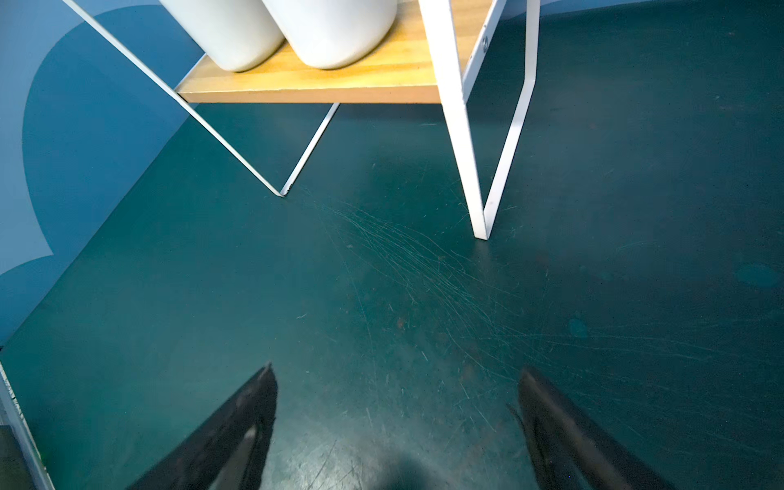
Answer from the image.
Question: Give me the in-plane correction for aiming the gripper at the white canister at pixel (232, 27). Give it in centimetres.
Answer: 12.3 cm left, then 12.4 cm up

Question: Distance from the jaw tips to the white canister at pixel (232, 27) along the approach axis, in centimetres?
Answer: approx. 18.9 cm

